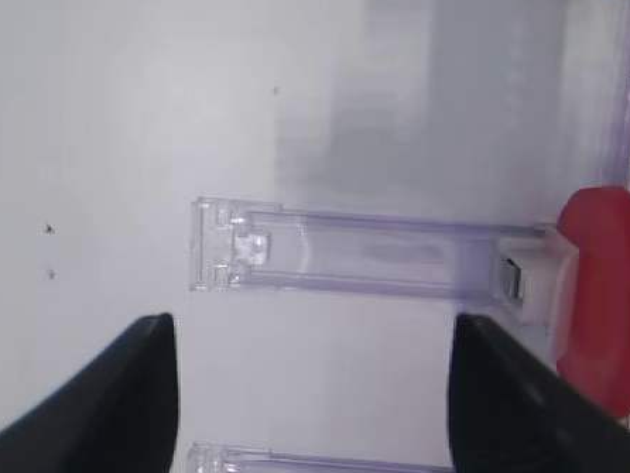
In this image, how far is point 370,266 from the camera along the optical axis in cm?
29.4

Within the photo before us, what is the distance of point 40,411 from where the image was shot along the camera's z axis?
0.09 m

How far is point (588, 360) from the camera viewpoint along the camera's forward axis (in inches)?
9.44

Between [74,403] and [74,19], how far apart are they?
0.22 m

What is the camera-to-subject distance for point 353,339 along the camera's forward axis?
304mm

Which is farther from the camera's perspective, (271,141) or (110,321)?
(110,321)

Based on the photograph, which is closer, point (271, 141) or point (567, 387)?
point (567, 387)

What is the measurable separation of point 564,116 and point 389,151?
7.0cm

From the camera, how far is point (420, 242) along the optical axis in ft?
0.95

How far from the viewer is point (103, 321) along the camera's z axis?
1.001 feet

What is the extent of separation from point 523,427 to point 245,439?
247 mm

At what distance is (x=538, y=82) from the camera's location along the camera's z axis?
0.888ft

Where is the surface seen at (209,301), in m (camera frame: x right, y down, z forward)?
(-0.045, 0.028, 0.301)

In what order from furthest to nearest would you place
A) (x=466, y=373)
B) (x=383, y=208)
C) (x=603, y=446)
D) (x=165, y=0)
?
(x=383, y=208)
(x=165, y=0)
(x=466, y=373)
(x=603, y=446)

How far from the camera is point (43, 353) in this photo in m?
0.31

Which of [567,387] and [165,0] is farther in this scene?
[165,0]

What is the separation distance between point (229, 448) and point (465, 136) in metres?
0.17

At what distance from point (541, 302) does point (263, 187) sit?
0.382 ft

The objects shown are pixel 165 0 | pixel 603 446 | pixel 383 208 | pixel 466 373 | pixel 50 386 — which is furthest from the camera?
pixel 50 386

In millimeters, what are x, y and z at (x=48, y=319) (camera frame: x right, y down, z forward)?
(-116, 36, 306)

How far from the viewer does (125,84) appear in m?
0.28

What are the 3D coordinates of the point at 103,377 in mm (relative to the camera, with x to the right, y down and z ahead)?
(-28, 19, 94)

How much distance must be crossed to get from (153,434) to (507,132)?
21.1 centimetres
